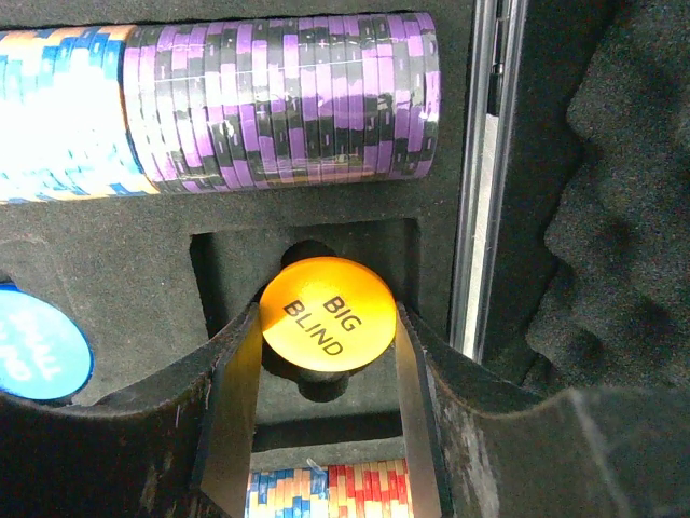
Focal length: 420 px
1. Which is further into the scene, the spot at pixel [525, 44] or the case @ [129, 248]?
The case @ [129, 248].
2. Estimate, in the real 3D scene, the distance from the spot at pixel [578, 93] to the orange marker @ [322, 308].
~0.093 m.
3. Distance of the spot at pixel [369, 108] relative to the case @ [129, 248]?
~0.079 m.
